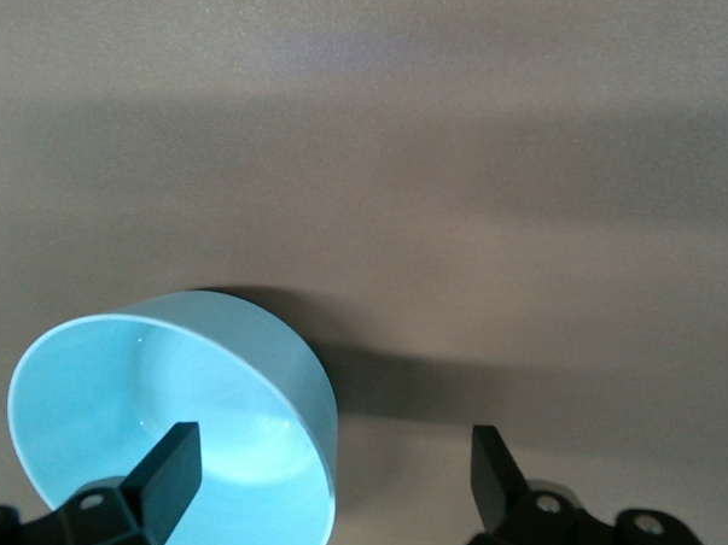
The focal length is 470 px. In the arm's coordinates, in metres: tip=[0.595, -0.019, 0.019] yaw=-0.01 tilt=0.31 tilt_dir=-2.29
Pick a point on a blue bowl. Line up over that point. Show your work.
Blue bowl: pixel (140, 397)
Spot straight below the gripper: (340, 435)
Error right in the picture ~ -0.096 m
Error up in the picture ~ -0.011 m, after correcting for the viewing angle (in raw pixels, the point is above the landing spot)
Picture right, in the arm's axes = (cos(yaw), sin(yaw)) = (cos(-0.01), sin(-0.01)) = (1.000, -0.010)
Picture up, in the arm's axes = (-sin(yaw), cos(yaw)) = (0.010, 1.000)
Move = error right * picture right + error up * picture up = -0.096 * (1.000, -0.010) + (-0.011) * (0.010, 1.000) = (-0.096, -0.010) m
Goal = tip + move = (0.595, -0.019) + (-0.096, -0.010) = (0.499, -0.029) m
Distance to move = sqrt((-0.096)**2 + (-0.010)**2) = 0.097 m
Lined up before the move (within 0.02 m)? 0.097 >= 0.02, so no
